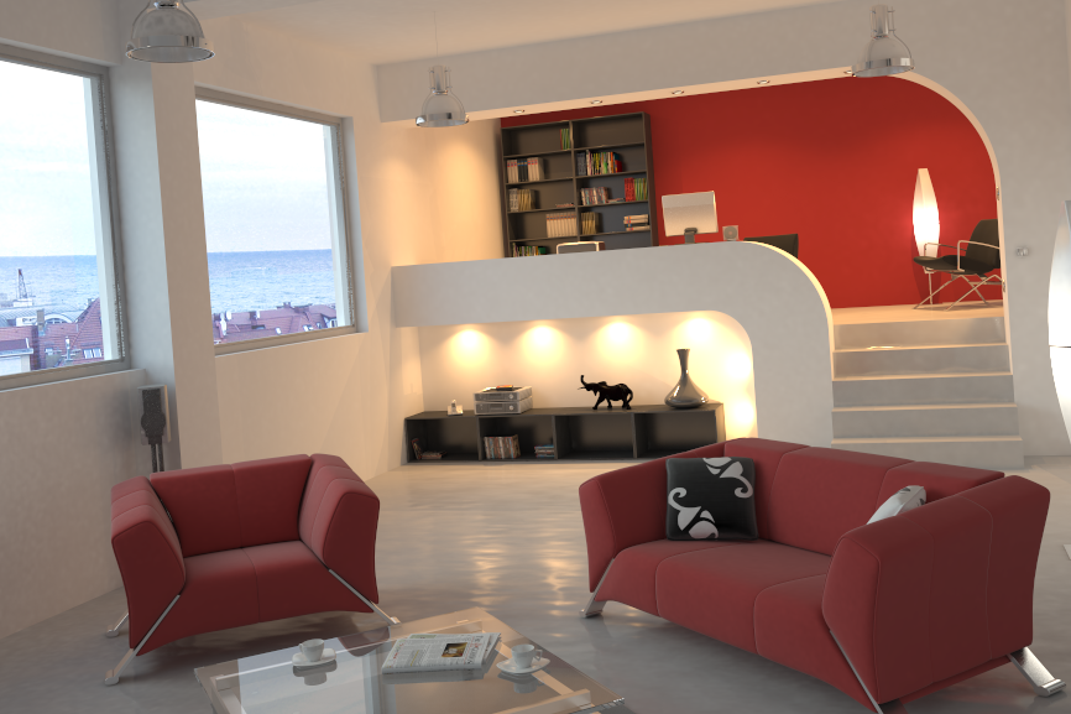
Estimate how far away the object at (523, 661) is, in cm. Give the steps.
Opposite edges: (498, 662), (549, 662)
Actual size ≈ 17.2 cm
Apparent size = 549 - 498 = 51 px
Focal length ≈ 1100 px
Depth = focal length * actual size / apparent size = 1100 * 17.2 / 51 = 371.0 cm
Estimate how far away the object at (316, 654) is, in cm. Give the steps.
Opposite edges: (291, 659), (335, 651)
Actual size ≈ 15.6 cm
Apparent size = sqrt((335 - 291)^2 + (659 - 651)^2) = 45 px
Depth = focal length * actual size / apparent size = 1100 * 15.6 / 45 = 381.3 cm
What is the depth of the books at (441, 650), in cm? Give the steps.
Opposite edges: (388, 654), (494, 648)
Actual size ≈ 36.9 cm
Apparent size = sqrt((494 - 388)^2 + (654 - 648)^2) = 106 px
Depth = focal length * actual size / apparent size = 1100 * 36.9 / 106 = 382.9 cm
